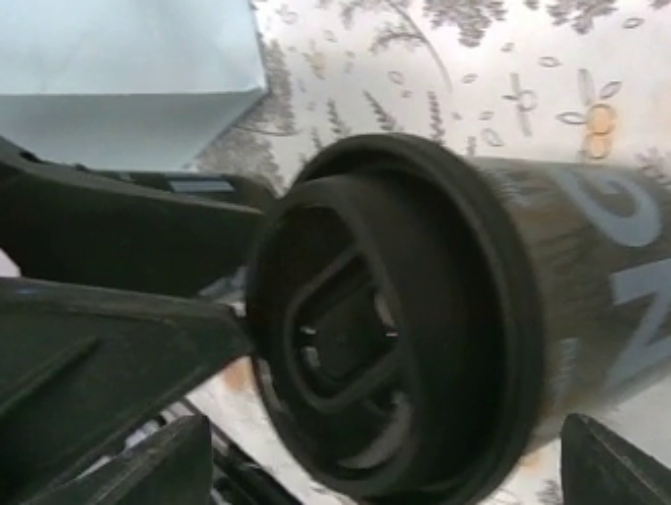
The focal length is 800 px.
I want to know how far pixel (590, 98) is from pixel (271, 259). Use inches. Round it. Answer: About 5 in.
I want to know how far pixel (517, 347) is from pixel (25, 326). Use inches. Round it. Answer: About 4 in.
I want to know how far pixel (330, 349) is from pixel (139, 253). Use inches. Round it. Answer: About 4 in.
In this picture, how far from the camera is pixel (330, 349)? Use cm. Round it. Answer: Roughly 18 cm.
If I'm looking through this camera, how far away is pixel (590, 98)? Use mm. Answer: Depth: 243 mm.
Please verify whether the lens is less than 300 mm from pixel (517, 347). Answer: yes
